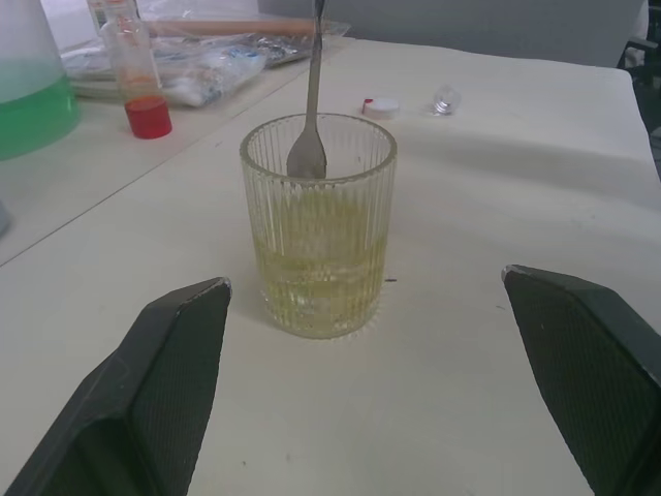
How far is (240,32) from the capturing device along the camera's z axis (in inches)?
23.05

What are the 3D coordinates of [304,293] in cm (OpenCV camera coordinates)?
(-1.3, 2.2, 19.2)

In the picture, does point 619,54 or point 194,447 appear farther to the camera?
point 619,54

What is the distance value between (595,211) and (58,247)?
1.214 feet

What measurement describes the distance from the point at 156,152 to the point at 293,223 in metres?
0.255

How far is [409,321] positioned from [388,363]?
1.12 inches

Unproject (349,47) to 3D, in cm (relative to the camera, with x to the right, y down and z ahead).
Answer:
(2.7, -30.9, 62.1)

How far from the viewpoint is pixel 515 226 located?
0.271 m

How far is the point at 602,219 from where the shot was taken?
276 mm

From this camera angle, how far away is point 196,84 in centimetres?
41.3

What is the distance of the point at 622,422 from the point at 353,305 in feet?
0.483

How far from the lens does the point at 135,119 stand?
0.371 meters

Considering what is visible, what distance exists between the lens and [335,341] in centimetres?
20.1

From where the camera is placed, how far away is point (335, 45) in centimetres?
62.5

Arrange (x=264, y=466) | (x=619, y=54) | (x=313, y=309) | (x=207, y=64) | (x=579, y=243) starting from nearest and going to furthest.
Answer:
(x=264, y=466), (x=313, y=309), (x=579, y=243), (x=207, y=64), (x=619, y=54)

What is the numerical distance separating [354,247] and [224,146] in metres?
0.237

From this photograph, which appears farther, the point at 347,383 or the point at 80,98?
the point at 80,98

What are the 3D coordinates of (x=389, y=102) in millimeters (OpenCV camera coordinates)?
(61, -152, 423)

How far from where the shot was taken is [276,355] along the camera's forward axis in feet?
0.641

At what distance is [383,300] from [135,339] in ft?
0.550

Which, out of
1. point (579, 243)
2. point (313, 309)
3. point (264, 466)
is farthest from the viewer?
point (579, 243)

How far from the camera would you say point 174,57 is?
1.439ft

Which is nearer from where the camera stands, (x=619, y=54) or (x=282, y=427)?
(x=282, y=427)
